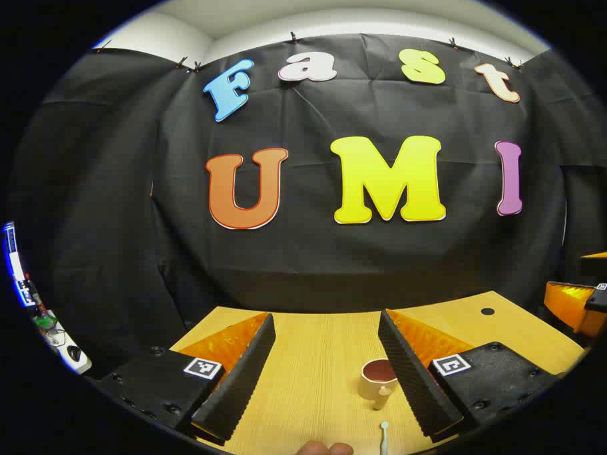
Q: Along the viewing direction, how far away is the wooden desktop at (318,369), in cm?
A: Approximately 36.6 cm.
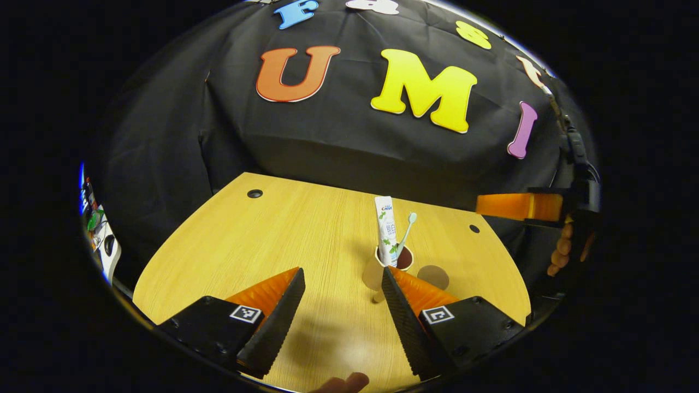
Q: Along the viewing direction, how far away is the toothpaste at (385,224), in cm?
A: Approximately 27.9 cm.
